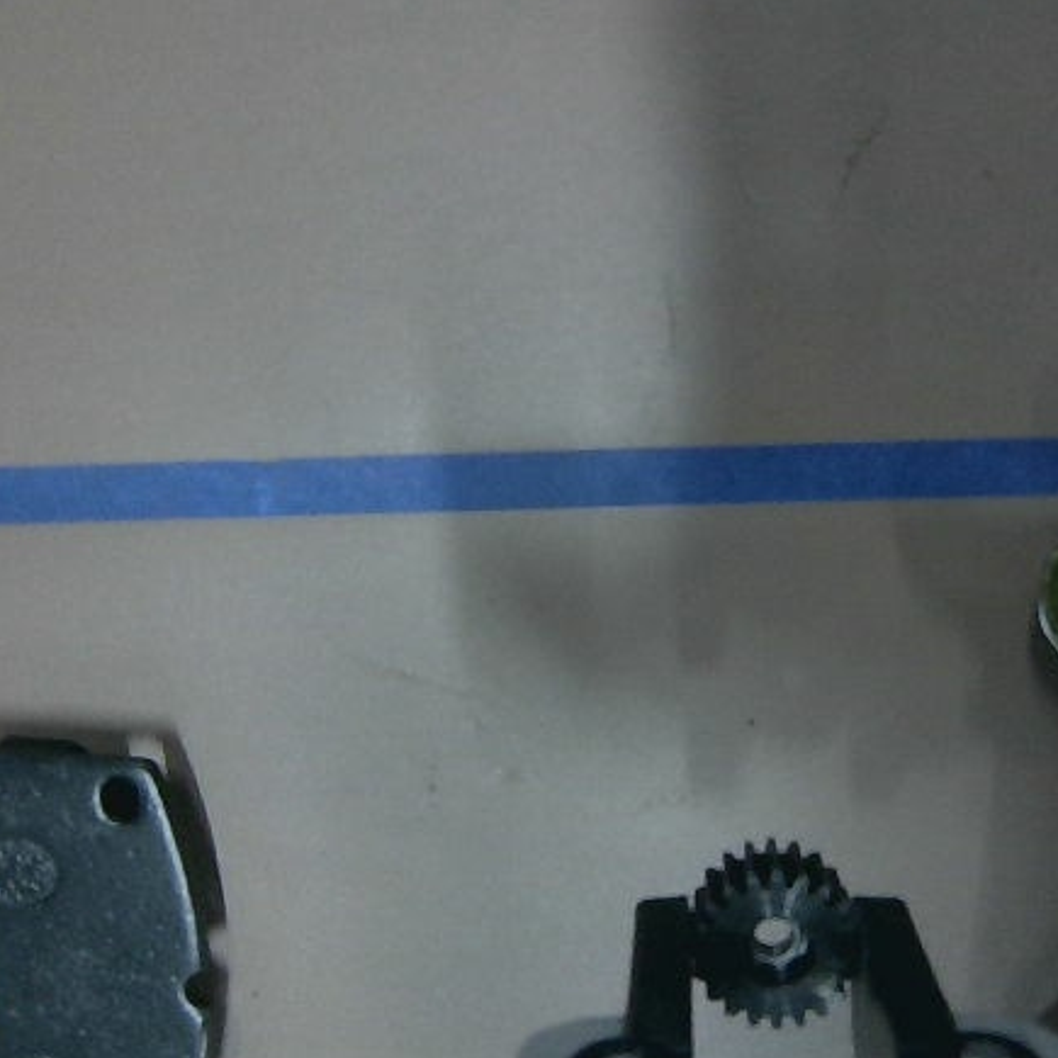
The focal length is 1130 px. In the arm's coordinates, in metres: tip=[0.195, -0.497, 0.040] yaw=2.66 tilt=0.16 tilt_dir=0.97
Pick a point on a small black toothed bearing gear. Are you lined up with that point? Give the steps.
Small black toothed bearing gear: pixel (777, 910)
Spot straight below the gripper: (769, 967)
Offset right in the image ≈ 0.001 m
Offset up in the image ≈ 0.009 m
Image right, in the arm's axes = (cos(yaw), sin(yaw)) = (cos(2.66), sin(2.66)) = (-0.886, 0.463)
Image up, in the arm's axes = (-sin(yaw), cos(yaw)) = (-0.463, -0.886)
Move = offset right · image right + offset up · image up = 0.001 · (-0.886, 0.463) + 0.009 · (-0.463, -0.886) = (-0.005, -0.008) m
Goal = tip + move = (0.195, -0.497) + (-0.005, -0.008) = (0.190, -0.505) m
Distance to move = √((-0.005)² + (-0.008)²) = 0.009 m
Lined up (within 0.02 m)? 0.009 < 0.02, so yes
